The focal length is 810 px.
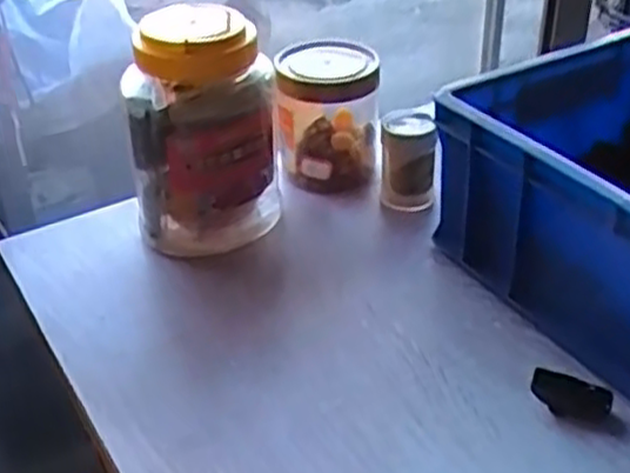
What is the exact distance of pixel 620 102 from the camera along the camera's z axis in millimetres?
655

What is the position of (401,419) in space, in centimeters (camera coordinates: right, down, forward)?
(5.2, 10.9, 48.2)

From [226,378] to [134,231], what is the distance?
16.4 cm

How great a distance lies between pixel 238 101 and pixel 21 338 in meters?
0.584

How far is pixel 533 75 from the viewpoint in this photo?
0.589 meters

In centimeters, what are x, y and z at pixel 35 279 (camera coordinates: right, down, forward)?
(-20.5, 3.1, 59.5)

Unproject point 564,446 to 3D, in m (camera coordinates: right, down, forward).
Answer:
(0.144, 0.121, 0.465)

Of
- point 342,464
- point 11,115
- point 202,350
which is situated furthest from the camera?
point 11,115

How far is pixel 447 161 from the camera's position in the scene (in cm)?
58.8

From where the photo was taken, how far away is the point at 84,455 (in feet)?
4.502

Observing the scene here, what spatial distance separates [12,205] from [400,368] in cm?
84.4

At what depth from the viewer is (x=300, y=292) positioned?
597 millimetres

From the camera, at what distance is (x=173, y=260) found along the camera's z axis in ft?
2.047

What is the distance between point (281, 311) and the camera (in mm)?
580

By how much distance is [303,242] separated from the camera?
2.151ft

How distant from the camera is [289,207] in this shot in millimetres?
688

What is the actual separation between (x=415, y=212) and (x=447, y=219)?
0.216 feet

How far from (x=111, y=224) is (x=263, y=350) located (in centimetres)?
17.9

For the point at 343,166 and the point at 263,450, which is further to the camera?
the point at 343,166

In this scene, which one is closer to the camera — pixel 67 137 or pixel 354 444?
pixel 354 444

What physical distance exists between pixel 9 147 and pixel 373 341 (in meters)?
0.735

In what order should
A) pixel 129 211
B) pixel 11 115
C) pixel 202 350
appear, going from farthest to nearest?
pixel 11 115
pixel 129 211
pixel 202 350

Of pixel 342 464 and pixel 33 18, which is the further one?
pixel 33 18
